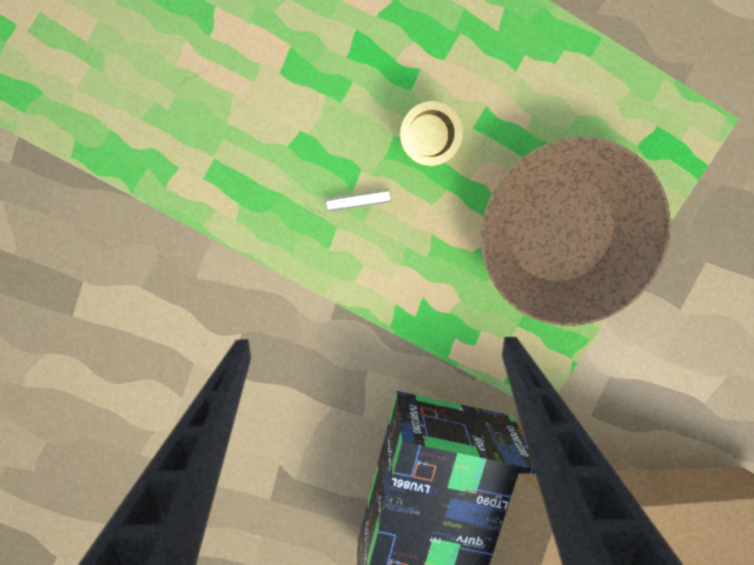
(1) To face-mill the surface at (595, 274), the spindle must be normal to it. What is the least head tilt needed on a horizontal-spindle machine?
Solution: 42 deg
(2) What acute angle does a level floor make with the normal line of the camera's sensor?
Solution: 78 deg
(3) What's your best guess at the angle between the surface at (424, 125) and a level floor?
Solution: 0 deg
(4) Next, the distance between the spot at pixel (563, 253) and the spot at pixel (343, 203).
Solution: 154 millimetres
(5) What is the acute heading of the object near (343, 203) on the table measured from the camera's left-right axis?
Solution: 9 deg
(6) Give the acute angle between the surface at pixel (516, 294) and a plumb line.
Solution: 36 deg
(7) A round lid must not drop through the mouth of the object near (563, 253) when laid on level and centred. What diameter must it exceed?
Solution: 116 millimetres
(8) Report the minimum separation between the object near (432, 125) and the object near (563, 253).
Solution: 32 millimetres
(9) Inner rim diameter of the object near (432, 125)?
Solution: 28 millimetres
